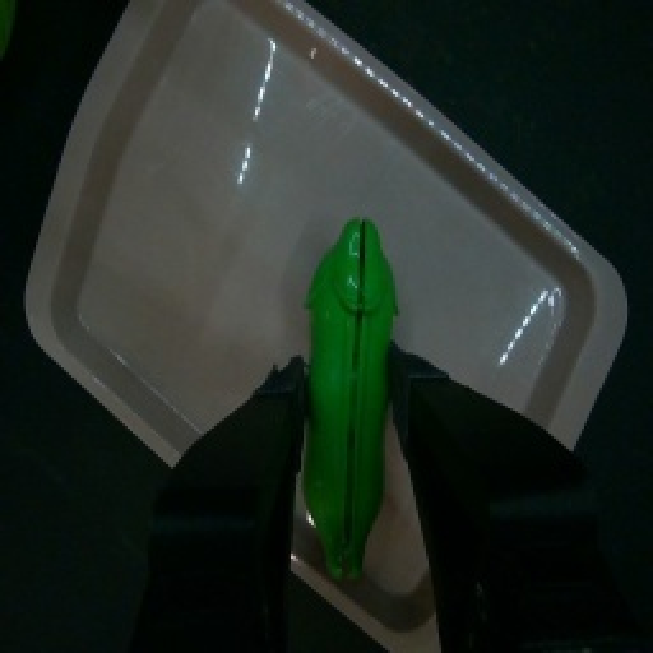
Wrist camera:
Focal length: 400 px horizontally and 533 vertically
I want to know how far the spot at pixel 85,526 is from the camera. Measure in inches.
Around 7.4 in.

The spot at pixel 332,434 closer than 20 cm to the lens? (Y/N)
Y.

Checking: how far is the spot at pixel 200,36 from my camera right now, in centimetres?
Around 17.3 cm.

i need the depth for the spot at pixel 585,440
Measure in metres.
Around 0.166 m.

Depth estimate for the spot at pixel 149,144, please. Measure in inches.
Around 7.0 in.

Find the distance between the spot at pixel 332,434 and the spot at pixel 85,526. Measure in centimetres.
Around 13.6 cm.

